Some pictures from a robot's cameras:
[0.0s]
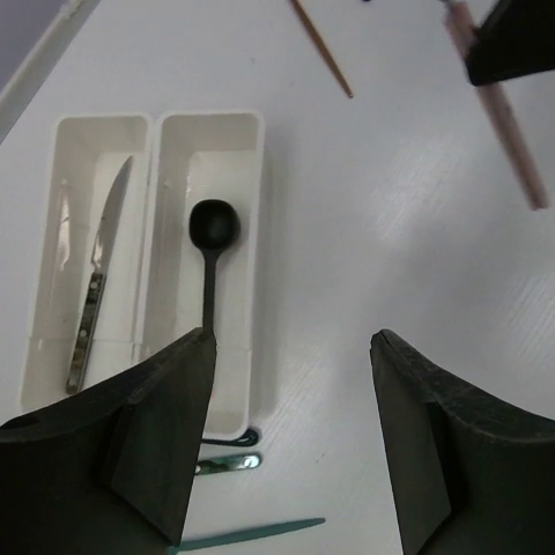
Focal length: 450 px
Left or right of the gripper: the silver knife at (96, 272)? left
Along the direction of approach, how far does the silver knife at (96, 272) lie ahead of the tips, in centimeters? ~20.2 cm
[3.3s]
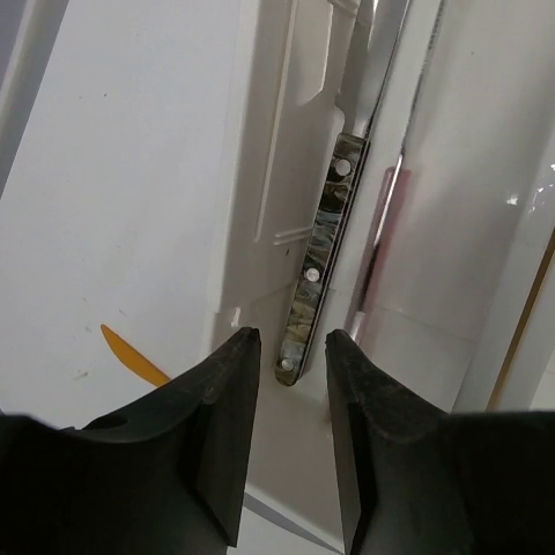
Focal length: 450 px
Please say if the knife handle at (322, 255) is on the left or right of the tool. right
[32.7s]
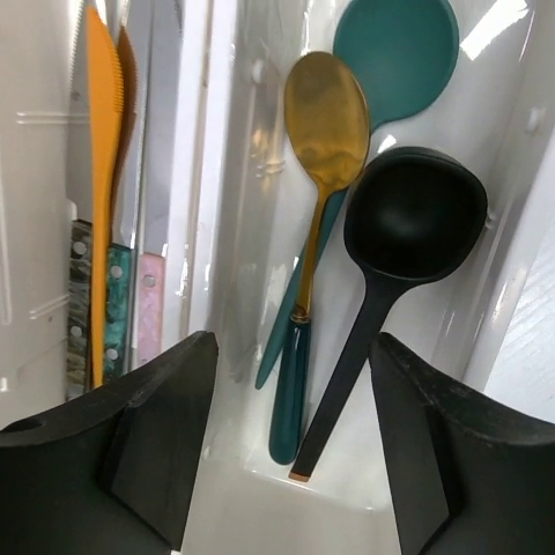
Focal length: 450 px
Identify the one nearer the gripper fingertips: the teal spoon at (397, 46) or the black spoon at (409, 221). the black spoon
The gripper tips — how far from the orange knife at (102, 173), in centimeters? ~11.3 cm
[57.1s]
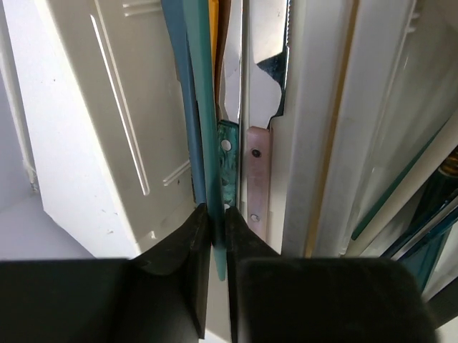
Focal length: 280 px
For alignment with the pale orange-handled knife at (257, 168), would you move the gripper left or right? right
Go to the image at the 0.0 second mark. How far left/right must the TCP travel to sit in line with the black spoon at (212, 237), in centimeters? 7.8 cm to the left
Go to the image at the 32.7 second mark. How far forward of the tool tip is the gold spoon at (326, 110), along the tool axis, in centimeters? ~6.2 cm
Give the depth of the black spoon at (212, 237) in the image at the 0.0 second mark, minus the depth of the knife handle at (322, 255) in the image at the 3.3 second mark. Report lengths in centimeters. 21.2 cm
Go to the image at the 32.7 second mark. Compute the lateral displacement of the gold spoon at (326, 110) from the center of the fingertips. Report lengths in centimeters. 1.3 cm to the right
